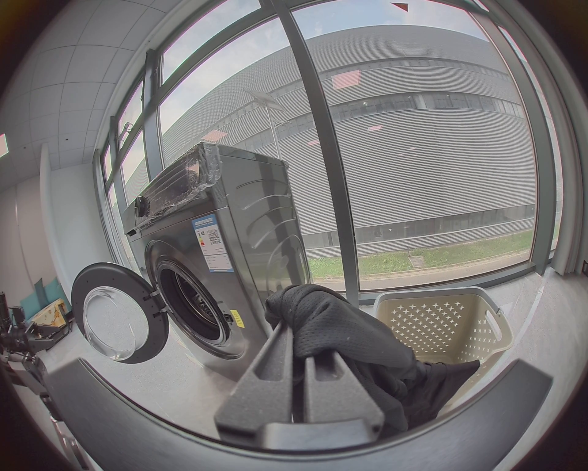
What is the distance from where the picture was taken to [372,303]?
85.0cm

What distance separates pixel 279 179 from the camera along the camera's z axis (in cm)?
50.1

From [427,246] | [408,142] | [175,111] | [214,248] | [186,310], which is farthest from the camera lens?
[175,111]

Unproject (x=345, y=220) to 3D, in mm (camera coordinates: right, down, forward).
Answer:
(228, -65, 689)

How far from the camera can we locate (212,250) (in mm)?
277

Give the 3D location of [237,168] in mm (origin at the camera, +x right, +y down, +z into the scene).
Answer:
(-117, -137, 304)

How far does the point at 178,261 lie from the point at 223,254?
0.20 m

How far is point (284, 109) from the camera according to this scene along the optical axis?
0.73 meters

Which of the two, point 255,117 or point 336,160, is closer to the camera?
point 336,160

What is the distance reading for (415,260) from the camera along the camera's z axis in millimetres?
765

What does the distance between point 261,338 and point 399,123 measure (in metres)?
1.01

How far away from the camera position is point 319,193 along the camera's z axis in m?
0.82

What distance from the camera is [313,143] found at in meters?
0.74

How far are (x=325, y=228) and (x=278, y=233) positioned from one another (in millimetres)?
478

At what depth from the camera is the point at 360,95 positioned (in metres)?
0.59

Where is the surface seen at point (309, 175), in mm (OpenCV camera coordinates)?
(79, -313, 808)

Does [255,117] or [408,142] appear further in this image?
[255,117]

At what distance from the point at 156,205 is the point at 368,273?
101.2cm

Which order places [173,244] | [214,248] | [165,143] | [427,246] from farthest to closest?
[165,143] > [427,246] > [173,244] > [214,248]

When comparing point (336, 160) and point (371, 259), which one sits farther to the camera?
point (371, 259)

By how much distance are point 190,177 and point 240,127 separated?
2.719 ft

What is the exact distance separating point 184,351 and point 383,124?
1704mm

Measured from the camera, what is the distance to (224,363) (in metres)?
0.48
